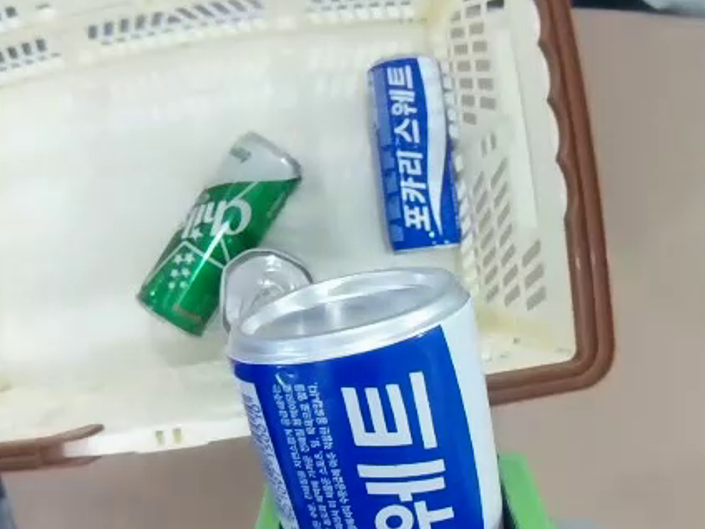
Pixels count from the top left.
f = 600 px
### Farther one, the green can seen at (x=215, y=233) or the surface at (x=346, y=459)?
The green can seen at (x=215, y=233)

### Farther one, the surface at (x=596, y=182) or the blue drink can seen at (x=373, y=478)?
The surface at (x=596, y=182)

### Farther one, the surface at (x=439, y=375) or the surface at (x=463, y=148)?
The surface at (x=463, y=148)

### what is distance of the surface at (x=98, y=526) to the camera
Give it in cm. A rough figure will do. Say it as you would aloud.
Forty-three centimetres

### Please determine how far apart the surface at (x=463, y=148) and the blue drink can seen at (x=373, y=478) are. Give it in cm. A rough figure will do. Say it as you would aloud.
Thirty-one centimetres

